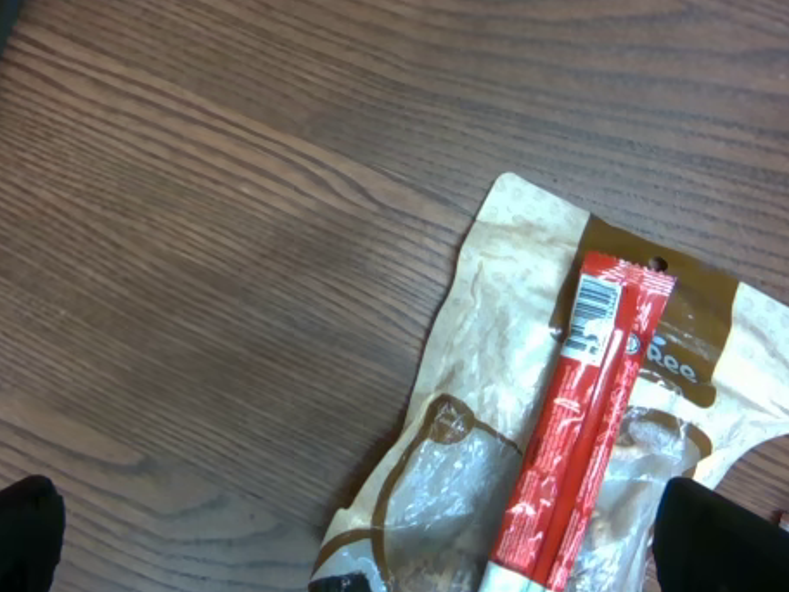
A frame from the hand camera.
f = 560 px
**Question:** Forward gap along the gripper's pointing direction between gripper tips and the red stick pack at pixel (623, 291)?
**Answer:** The red stick pack at pixel (623, 291) is 125 millimetres ahead.

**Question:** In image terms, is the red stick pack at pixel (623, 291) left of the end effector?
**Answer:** no

